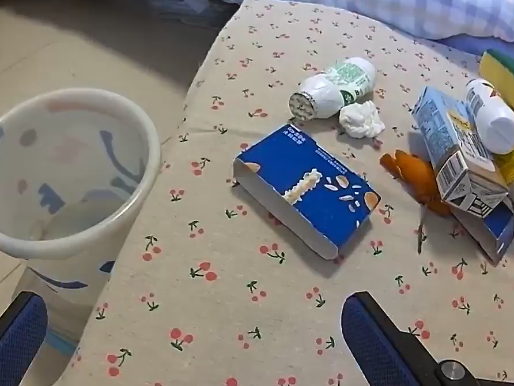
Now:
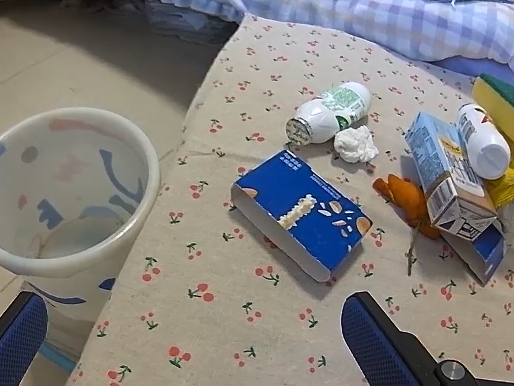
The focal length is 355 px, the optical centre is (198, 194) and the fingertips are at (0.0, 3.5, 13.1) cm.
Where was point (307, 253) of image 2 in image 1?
[314, 228]
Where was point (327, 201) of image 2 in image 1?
[333, 176]
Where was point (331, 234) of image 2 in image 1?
[338, 209]
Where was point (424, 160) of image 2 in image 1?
[432, 134]
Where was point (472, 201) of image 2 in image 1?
[483, 175]
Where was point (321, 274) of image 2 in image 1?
[328, 251]
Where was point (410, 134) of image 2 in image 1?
[417, 109]
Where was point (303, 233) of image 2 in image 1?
[309, 209]
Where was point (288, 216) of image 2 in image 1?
[293, 191]
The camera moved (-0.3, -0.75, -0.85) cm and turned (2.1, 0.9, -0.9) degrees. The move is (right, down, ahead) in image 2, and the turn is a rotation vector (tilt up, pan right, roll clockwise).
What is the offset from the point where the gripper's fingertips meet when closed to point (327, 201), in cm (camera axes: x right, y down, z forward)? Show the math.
Match in image 1: (333, 176)
Lens distortion: too large to triangulate
Depth by eye: about 23.8 cm
Right of the camera: about 9.1 cm
Down from the camera: about 0.5 cm
Offset = (right, down, depth) - fingertips = (9.1, 0.5, 23.8) - (0.0, 3.5, 13.1) = (9.1, -3.0, 10.7) cm
Between the fingers? no
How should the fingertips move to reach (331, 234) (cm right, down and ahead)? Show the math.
Match in image 1: (338, 209)
Lens distortion: too large to triangulate
Depth by eye: about 22.2 cm
Right of the camera: about 8.8 cm
Down from the camera: about 2.6 cm
Offset = (right, down, depth) - fingertips = (8.8, 2.6, 22.2) - (0.0, 3.5, 13.1) = (8.8, -0.9, 9.1) cm
Between the fingers? no
